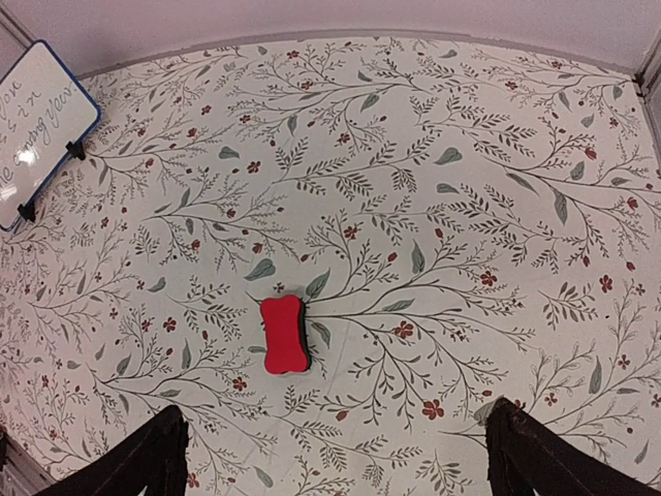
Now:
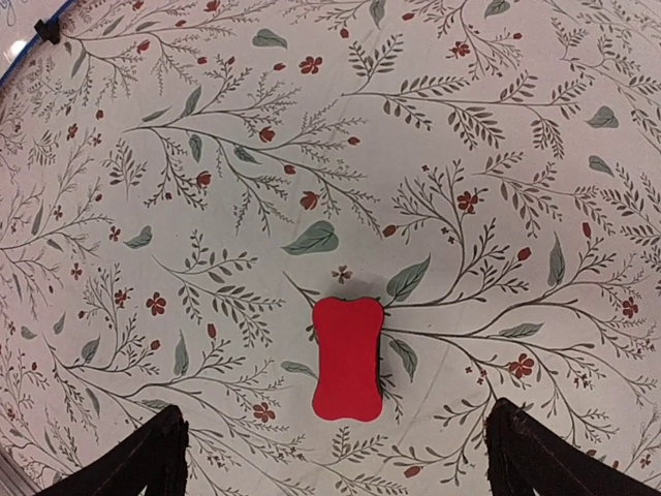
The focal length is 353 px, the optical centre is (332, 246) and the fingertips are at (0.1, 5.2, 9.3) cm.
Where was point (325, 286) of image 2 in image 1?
[270, 296]
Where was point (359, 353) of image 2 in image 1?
[289, 328]
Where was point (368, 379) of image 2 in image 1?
[295, 343]
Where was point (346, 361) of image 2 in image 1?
[281, 333]
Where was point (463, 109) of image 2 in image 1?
[345, 177]
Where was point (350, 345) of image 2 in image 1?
[282, 323]
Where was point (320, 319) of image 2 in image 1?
[264, 311]
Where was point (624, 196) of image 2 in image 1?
[469, 204]
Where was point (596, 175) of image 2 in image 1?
[443, 195]
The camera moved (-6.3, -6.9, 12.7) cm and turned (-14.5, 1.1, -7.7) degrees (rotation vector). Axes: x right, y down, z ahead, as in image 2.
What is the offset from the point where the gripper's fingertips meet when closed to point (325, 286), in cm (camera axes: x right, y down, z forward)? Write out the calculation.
In image 1: (270, 296)
Lens distortion: small
With the camera's turn undone = (270, 296) rotated by (14.5, -1.1, 7.7) degrees = (263, 197)
Disparity in y = 197 - 286 = -89 px
Pixels from centre = 197 - 246 = -49 px
Depth = (focal length * move down - pixels from centre * move ahead) / disparity = (353 * (-6.9) - (-49) * 12.7) / (-89) = (-2435.7 - (-622.3)) / (-89) = -1813.4 / (-89) = 20.4 cm
Right of the camera = (x - centre x) * depth / focal length = (325 - 332) * 20.4 / 353 = -0.4 cm
Down from the camera = (y - centre y) * depth / focal length = (286 - 246) * 20.4 / 353 = 2.3 cm
Offset = (right, down, depth) - fingertips = (-0.4, 2.3, 20.4) - (0.1, 5.2, 9.3) = (-0.5, -2.9, 11.1) cm
Between the fingers? no
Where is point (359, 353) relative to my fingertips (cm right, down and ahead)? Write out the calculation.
In image 1: (289, 328)
Lens distortion: small
With the camera's turn undone = (289, 328) rotated by (14.5, -1.1, 7.7) degrees = (279, 231)
Disparity in y = 231 - 353 = -122 px
Pixels from centre = 231 - 246 = -15 px
Depth = (focal length * move down - pixels from centre * move ahead) / disparity = (353 * (-6.9) - (-15) * 12.7) / (-122) = (-2435.7 - (-190.5)) / (-122) = -2245.2 / (-122) = 18.4 cm
Right of the camera: about 1.5 cm
Down from the camera: about 5.8 cm
Offset = (right, down, depth) - fingertips = (1.5, 5.8, 18.4) - (0.1, 5.2, 9.3) = (1.4, 0.6, 9.1) cm
Between the fingers? no
